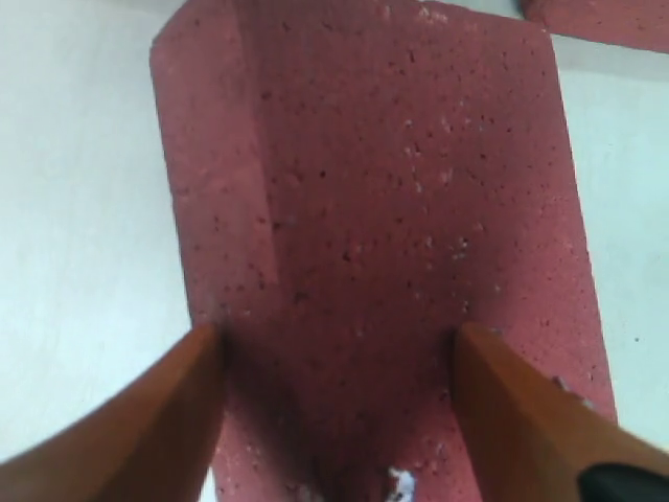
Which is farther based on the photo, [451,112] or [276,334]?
[451,112]

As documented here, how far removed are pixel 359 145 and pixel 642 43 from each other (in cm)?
19.3

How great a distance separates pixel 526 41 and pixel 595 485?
12.9 centimetres

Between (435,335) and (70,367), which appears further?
(70,367)

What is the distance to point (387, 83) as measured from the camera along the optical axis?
123 mm

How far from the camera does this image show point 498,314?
5.18 inches

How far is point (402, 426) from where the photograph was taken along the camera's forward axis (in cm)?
11.2

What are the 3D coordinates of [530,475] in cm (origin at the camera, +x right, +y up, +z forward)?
(3.0, -3.8, 7.9)

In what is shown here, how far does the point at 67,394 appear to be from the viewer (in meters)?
0.190

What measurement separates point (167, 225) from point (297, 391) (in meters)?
0.120

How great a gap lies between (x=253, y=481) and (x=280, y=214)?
0.203ft

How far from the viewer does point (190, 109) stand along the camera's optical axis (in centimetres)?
12.3

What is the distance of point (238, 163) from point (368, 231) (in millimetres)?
32

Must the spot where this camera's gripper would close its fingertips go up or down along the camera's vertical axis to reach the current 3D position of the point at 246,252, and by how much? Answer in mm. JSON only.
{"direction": "up", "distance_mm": 27}

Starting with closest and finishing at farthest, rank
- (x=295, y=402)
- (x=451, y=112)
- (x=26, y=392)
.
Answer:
(x=295, y=402) < (x=451, y=112) < (x=26, y=392)

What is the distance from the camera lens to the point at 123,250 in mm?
199

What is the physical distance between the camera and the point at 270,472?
0.112 meters

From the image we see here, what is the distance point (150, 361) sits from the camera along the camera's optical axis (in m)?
0.196

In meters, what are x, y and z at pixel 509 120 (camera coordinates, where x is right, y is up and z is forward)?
(0.049, 0.030, 0.145)

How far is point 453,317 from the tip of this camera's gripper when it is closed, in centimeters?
2.9

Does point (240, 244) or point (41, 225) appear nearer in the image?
point (240, 244)

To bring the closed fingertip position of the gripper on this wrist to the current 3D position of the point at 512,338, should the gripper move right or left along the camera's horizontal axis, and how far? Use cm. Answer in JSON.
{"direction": "right", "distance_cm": 4.5}

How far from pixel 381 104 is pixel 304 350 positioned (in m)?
0.059

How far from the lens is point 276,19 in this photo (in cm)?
10.9

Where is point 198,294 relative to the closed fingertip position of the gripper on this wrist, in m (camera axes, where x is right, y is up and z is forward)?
(-0.035, 0.015, 0.008)

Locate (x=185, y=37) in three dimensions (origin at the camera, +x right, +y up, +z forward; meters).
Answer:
(-0.034, 0.045, 0.121)

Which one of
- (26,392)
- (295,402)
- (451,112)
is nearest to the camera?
(295,402)
